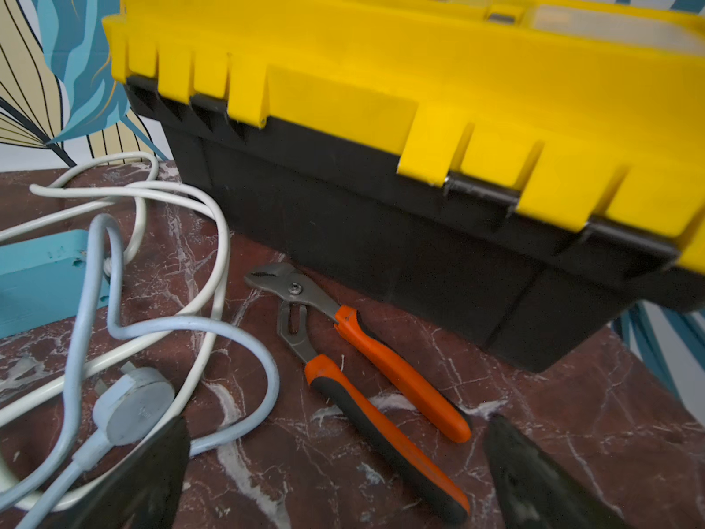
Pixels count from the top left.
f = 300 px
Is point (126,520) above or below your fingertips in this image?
Point (126,520) appears below the fingertips in the image.
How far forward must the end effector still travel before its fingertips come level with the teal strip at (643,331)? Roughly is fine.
Around 14cm to go.
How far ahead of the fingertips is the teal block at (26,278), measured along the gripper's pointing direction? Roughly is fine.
About 11cm.
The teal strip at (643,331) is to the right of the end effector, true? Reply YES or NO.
YES
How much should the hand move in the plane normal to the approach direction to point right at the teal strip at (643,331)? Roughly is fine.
The gripper should go 26cm right and 7cm down.
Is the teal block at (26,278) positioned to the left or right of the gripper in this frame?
Hmm, left.
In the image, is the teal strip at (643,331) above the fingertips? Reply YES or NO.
YES.
